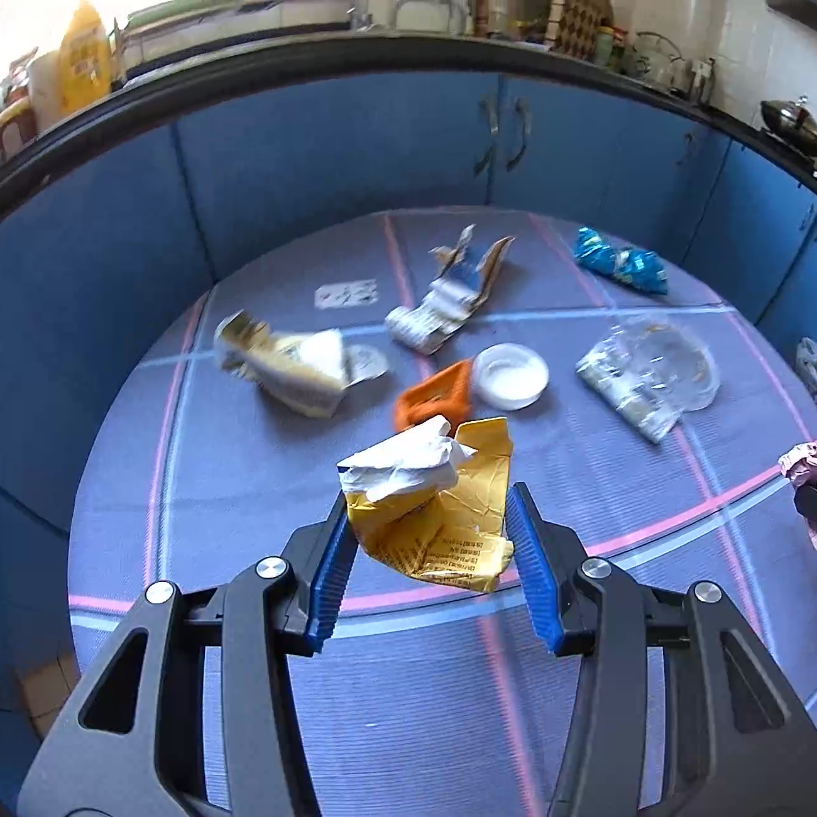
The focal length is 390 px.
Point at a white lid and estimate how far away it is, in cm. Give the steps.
Position in the image: (511, 376)
Edge pixels: (471, 377), (549, 377)
Size in pixels = 549 - 471 = 78 px
Physical size ≈ 4.6 cm
Distance = focal length × physical size / size in pixels = 390 × 4.6 / 78 = 23.0 cm
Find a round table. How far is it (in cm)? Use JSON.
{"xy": [435, 704], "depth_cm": 12.5}
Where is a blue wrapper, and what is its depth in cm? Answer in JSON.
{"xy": [621, 264], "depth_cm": 28.6}
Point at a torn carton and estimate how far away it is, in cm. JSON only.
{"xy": [454, 296], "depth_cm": 24.5}
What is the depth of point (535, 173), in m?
0.510
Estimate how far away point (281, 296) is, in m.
0.265
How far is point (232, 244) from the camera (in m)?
0.311
